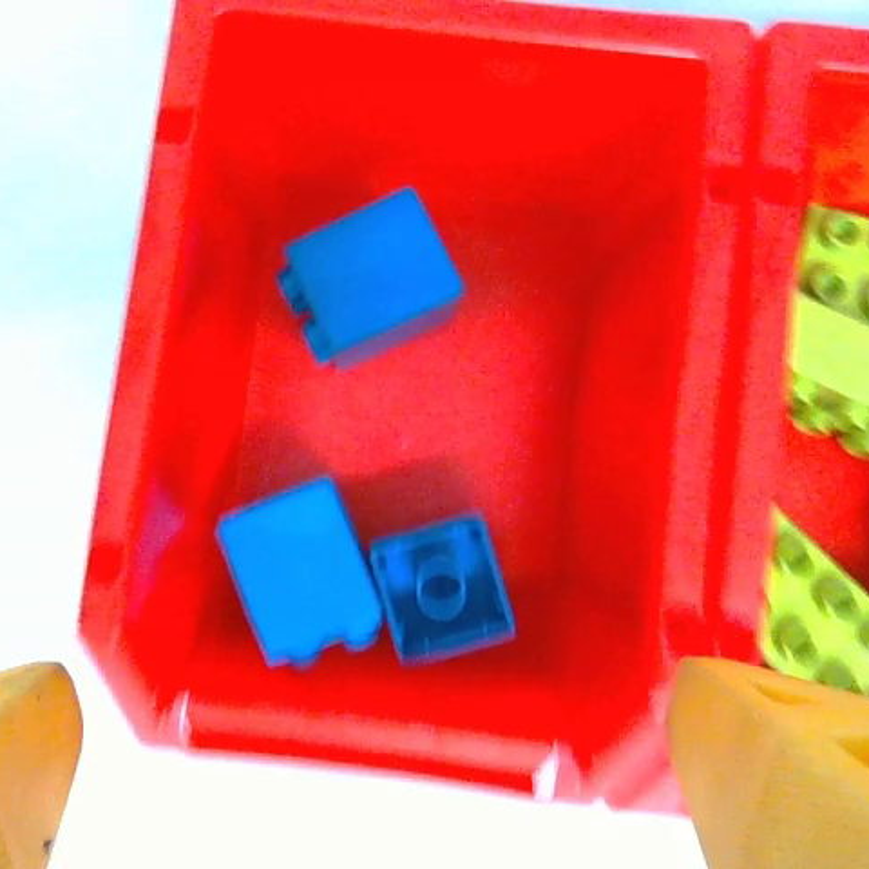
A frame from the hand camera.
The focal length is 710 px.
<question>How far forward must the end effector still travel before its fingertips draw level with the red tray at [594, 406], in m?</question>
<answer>Around 0.107 m.</answer>
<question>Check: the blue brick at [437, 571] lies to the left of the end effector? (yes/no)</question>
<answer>No.</answer>
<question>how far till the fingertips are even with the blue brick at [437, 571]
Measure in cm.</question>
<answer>Around 8.8 cm.</answer>
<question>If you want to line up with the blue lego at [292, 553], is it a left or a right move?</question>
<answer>Left.</answer>
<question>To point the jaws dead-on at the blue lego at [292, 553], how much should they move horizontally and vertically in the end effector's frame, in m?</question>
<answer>0.019 m to the left, then 0.035 m down.</answer>
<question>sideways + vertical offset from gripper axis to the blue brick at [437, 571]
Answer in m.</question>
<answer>0.019 m to the right, then 0.045 m down.</answer>
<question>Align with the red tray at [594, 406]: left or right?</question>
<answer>Right.</answer>
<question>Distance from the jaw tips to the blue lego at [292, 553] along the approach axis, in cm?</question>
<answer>Around 8.2 cm.</answer>
